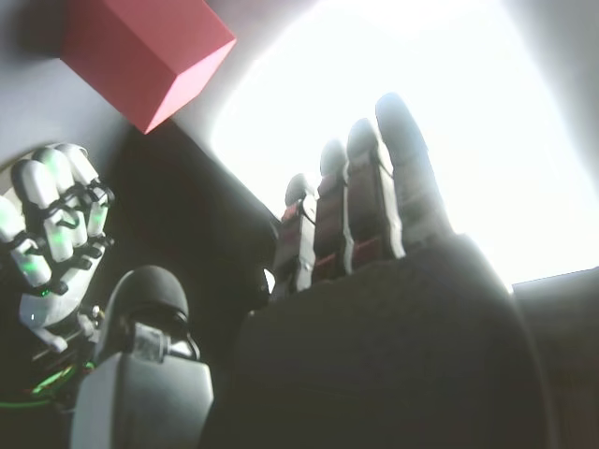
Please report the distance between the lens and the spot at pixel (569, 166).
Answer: 464 mm
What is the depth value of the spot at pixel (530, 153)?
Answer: 474 mm
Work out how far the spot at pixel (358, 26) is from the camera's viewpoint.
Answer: 445 mm
